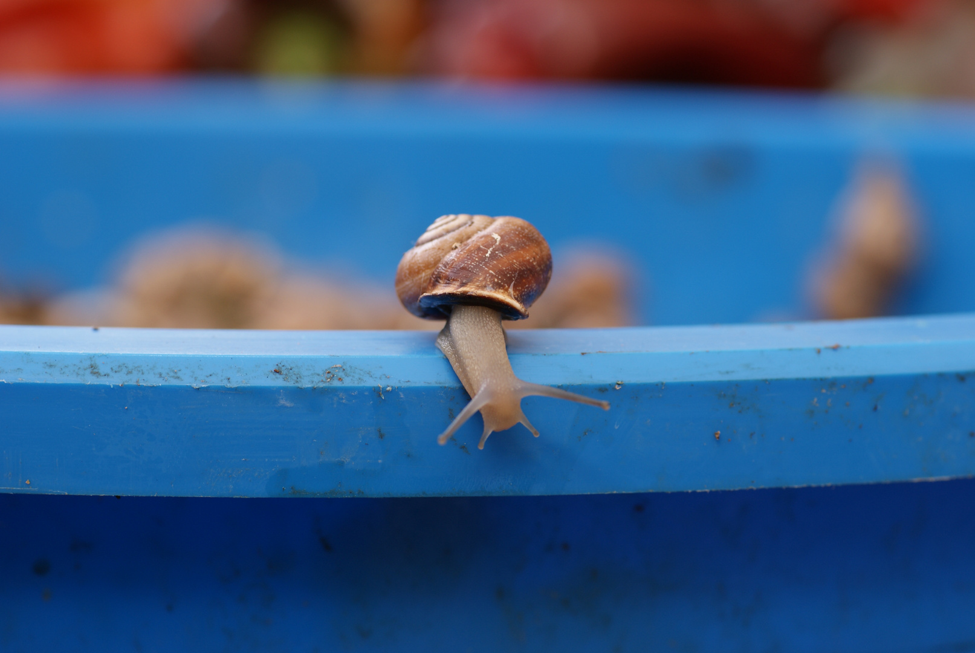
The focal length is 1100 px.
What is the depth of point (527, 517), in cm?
17.1
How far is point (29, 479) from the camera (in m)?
0.160
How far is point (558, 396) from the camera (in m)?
0.164
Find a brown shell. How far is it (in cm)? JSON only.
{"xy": [474, 266], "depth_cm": 17.4}
